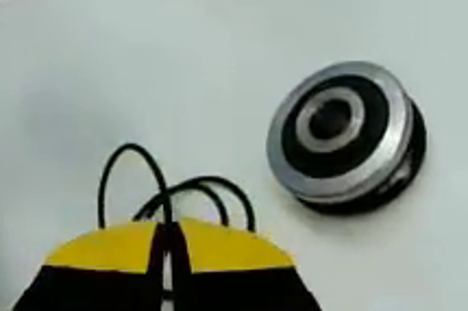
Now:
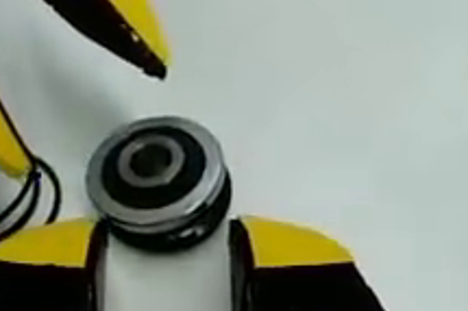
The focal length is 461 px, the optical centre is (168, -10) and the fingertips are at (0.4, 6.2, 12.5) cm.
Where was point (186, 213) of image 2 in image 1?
[381, 156]
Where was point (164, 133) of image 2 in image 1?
[334, 85]
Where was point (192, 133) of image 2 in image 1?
[363, 74]
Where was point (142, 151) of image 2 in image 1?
[318, 113]
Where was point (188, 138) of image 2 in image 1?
[361, 81]
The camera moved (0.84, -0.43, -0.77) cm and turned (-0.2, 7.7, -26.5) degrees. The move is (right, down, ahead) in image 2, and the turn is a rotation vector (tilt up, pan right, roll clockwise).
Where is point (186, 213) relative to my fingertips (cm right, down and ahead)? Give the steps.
In image 1: (381, 156)
Lens distortion: too large to triangulate
Depth by eye ≈ 11.5 cm
Right of the camera ≈ 0.5 cm
Down from the camera ≈ 6.1 cm
Offset = (right, down, depth) − fingertips = (0.5, 6.1, 11.5) − (0.4, 6.2, 12.5) = (0.1, -0.1, -1.0) cm
Between the fingers? yes
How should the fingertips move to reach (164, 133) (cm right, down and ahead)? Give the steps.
In image 1: (334, 85)
Lens distortion: too large to triangulate
Depth by eye ≈ 13.6 cm
Right of the camera ≈ -0.1 cm
Down from the camera ≈ 4.4 cm
Offset = (right, down, depth) − fingertips = (-0.1, 4.4, 13.6) − (0.4, 6.2, 12.5) = (-0.5, -1.8, 1.1) cm
Between the fingers? maybe
